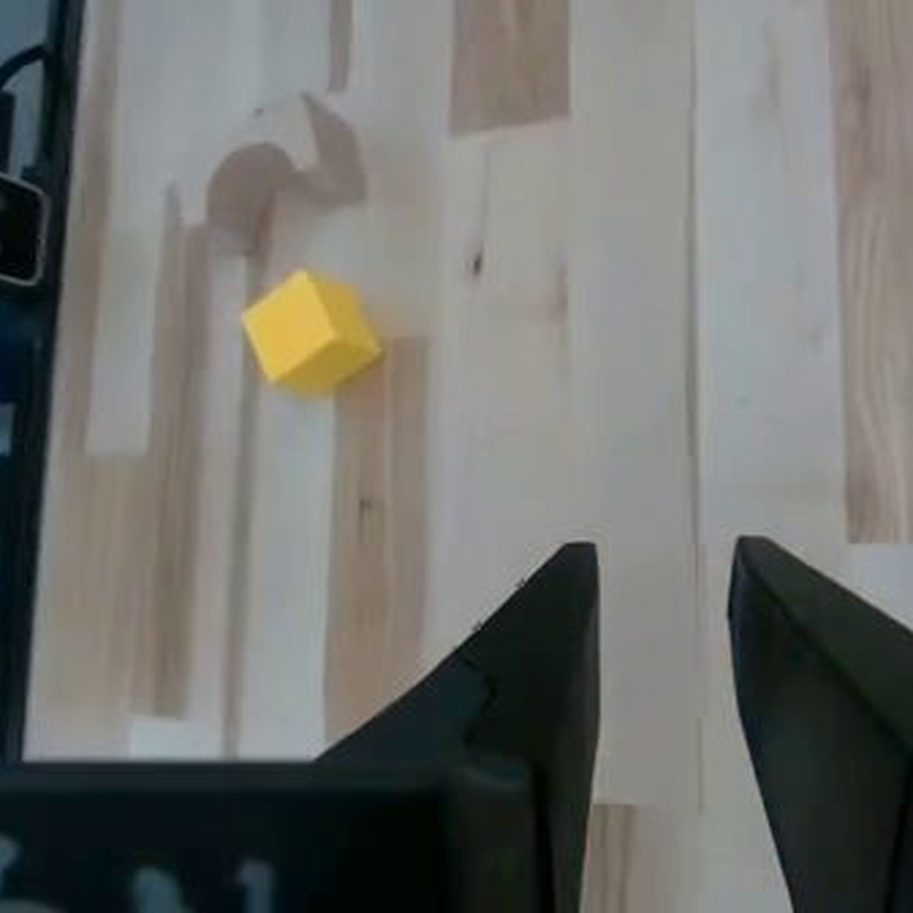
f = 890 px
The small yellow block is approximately 0.04 m in width.
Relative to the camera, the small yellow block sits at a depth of 0.30 m.
